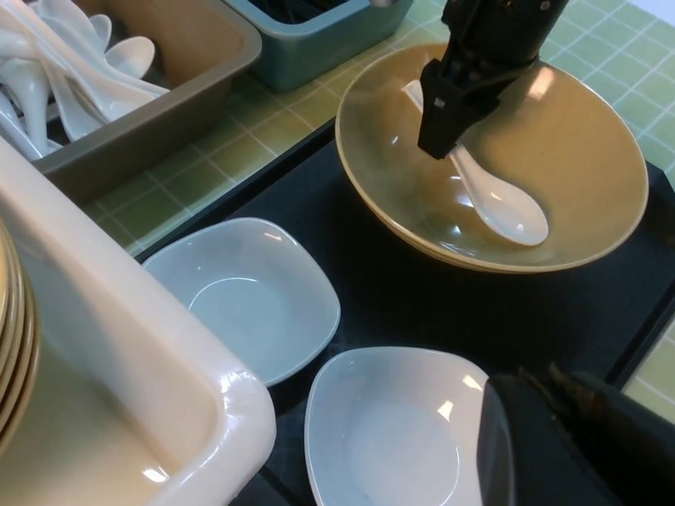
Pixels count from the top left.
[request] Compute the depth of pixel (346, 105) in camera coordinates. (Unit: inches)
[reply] 18.2 inches.
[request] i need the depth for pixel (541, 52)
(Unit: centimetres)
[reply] 65.8 centimetres, roughly.
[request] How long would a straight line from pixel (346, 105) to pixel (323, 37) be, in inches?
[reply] It comes to 4.7 inches.
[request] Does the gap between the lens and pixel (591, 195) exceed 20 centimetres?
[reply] Yes.
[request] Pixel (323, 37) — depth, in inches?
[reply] Maybe 21.7 inches.
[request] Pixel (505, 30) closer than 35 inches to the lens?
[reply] Yes.
